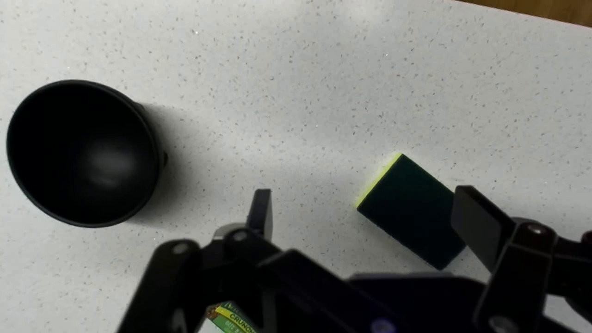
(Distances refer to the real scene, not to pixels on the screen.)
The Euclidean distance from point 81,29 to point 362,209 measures 31 centimeters.
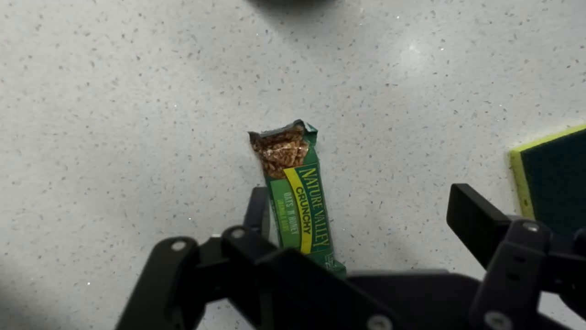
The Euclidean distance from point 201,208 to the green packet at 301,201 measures 8 centimeters.
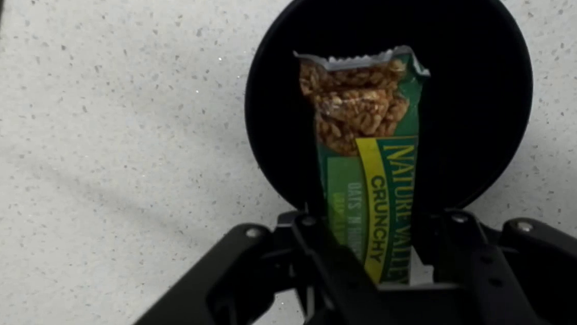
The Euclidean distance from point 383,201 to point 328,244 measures 4 centimeters.
